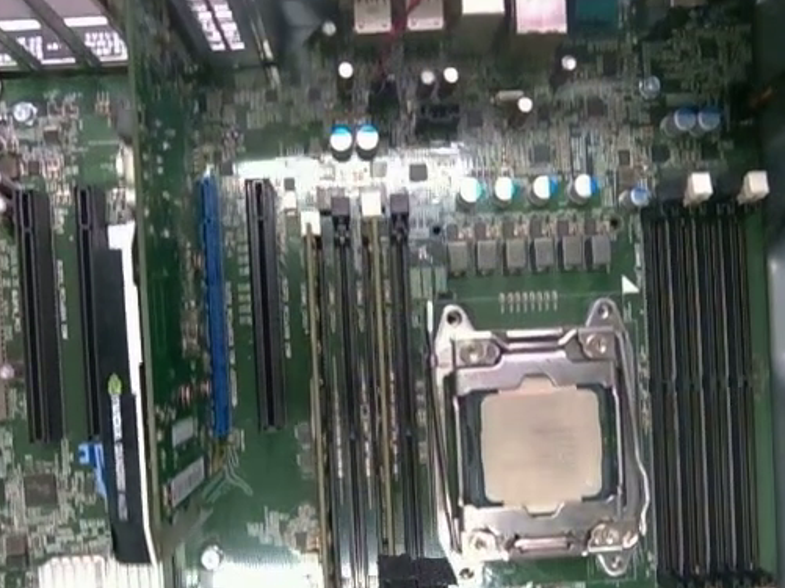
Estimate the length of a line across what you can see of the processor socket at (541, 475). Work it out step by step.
Physical size ≈ 8.3 cm
Edges: (537, 330), (544, 557)
Size in the image = √((544 − 537)² + (557 − 330)²) = 227 px
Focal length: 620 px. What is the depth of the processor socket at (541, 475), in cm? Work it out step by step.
Distance from the camera = focal length × physical size ÷ size in the image = 620 × 8.3 ÷ 227 = 22.7 cm
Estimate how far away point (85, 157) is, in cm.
22.5
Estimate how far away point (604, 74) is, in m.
0.229
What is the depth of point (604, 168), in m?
0.230
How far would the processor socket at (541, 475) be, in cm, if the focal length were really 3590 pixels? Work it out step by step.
Distance from the camera = focal length × physical size ÷ size in the image = 3590 × 8.3 ÷ 227 = 131.3 cm
